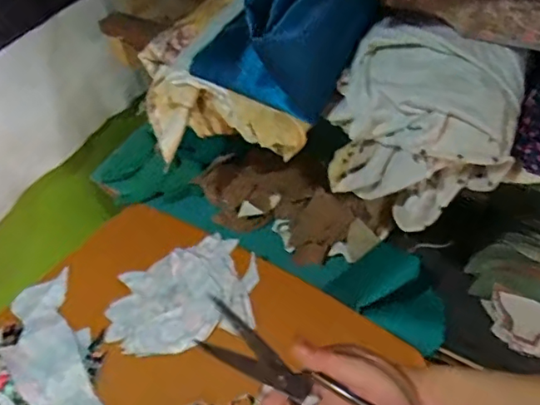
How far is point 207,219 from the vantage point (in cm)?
86.3

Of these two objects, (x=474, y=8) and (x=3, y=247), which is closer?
(x=474, y=8)

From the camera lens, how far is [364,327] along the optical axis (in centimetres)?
62.2

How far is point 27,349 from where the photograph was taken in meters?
0.65

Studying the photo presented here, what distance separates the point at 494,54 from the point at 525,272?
315mm

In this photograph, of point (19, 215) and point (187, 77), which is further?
point (19, 215)

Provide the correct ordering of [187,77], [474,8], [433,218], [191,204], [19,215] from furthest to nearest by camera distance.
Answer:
[19,215]
[191,204]
[187,77]
[433,218]
[474,8]

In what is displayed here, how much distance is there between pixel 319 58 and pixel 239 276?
287 millimetres

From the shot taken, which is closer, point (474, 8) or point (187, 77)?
point (474, 8)

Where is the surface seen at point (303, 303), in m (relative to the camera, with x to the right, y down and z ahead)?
(0.040, 0.119, 0.644)

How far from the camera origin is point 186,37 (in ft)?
2.21

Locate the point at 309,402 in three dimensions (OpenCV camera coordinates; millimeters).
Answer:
(32, 161, 440)

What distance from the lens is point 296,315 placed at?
631 mm

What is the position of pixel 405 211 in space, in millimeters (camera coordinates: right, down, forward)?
(149, 10, 584)

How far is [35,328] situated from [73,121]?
0.44 m

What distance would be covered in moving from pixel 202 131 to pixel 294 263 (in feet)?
0.78

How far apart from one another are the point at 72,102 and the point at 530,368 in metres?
0.83

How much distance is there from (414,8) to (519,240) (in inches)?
13.57

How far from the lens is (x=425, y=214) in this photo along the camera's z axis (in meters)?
0.57

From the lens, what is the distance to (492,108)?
49.6cm

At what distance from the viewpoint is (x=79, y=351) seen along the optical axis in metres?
0.65

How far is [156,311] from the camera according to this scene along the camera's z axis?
2.156ft

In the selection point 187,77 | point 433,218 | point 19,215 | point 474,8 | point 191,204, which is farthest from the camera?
point 19,215
